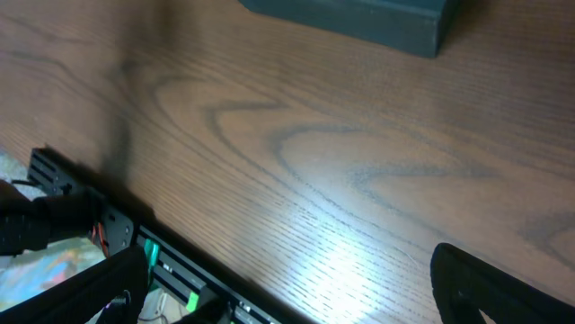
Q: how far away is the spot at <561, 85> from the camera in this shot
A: 0.211 m from the camera.
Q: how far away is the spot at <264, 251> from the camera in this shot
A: 0.324 m from the camera.
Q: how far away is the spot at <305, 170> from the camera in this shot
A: 0.301 m from the camera.
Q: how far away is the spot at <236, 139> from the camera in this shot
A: 0.339 m from the camera.
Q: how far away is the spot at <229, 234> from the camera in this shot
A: 0.345 m from the camera.
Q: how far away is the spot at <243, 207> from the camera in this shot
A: 0.335 m from the camera.
